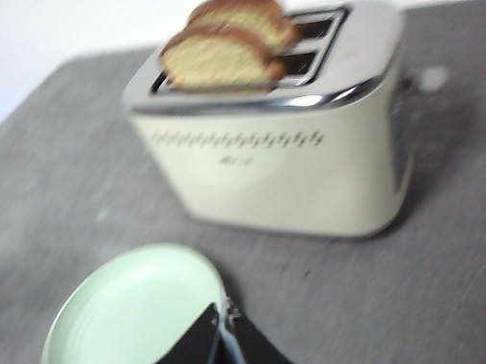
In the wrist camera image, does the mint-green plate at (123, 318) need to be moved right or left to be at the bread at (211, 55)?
Right.
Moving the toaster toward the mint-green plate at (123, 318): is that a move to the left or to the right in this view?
Left.
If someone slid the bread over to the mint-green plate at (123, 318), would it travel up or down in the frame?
Down.
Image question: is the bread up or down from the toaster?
Up.
